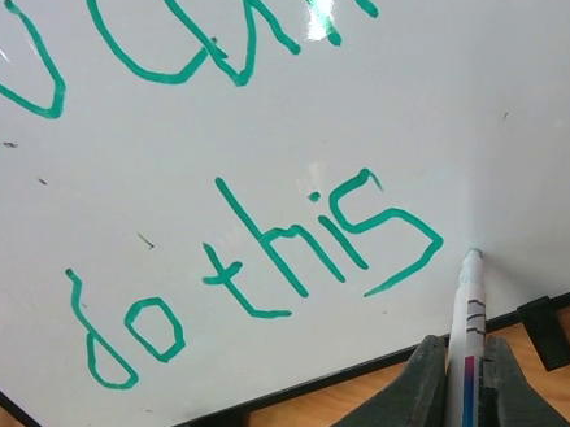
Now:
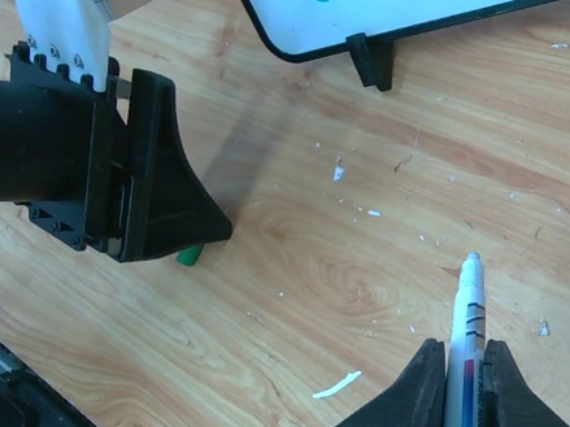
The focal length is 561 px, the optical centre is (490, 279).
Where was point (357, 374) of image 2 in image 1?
out of view
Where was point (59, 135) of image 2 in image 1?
out of view
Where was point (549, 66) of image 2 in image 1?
hidden
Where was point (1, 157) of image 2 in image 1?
out of view
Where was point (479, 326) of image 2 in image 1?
moved
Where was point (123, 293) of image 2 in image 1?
out of view
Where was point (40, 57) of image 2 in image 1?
out of view
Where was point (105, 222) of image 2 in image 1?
out of view
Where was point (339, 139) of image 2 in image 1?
out of view
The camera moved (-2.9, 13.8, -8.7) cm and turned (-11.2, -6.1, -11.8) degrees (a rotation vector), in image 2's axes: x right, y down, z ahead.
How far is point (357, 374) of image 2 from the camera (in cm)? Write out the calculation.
In image 1: out of view, so can't triangulate
Depth ≈ 32.2 cm
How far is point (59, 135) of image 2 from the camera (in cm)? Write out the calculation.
In image 1: out of view, so can't triangulate
Depth ≈ 26.3 cm
